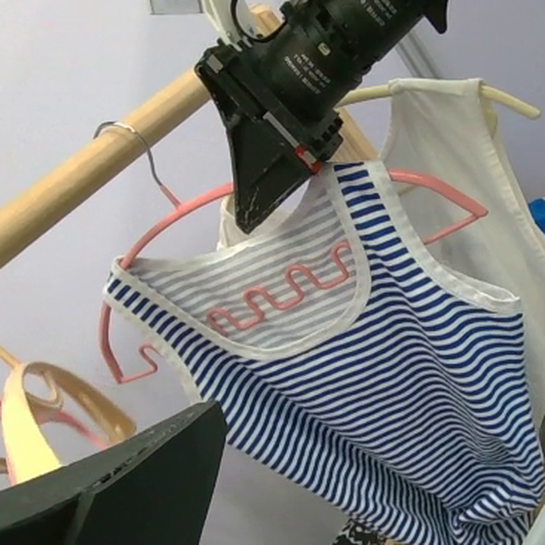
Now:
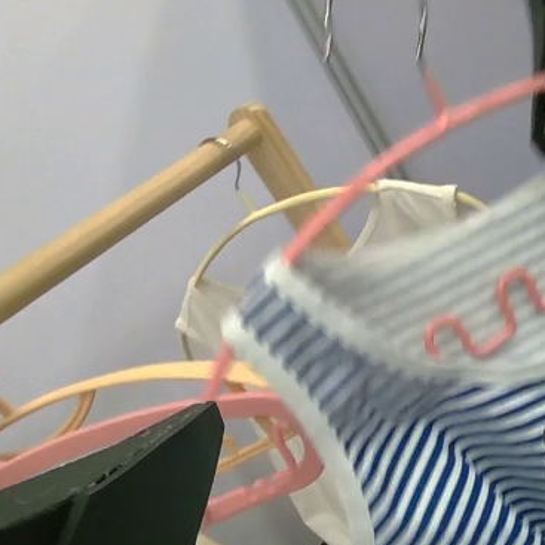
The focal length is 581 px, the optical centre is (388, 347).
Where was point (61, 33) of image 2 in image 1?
out of view
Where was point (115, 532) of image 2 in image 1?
on the gripper
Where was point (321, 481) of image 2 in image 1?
hidden
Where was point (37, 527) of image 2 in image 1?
on the gripper
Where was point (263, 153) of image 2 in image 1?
hidden
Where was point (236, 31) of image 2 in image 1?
out of view
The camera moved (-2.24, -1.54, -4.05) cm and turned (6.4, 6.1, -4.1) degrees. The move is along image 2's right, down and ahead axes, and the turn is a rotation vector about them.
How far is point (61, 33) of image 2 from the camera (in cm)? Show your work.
Same point in image 1: out of view, so can't triangulate
Depth ≈ 70.7 cm
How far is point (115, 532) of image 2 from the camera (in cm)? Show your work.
Same point in image 1: it moves with the camera, so can't triangulate
Depth ≈ 9.4 cm
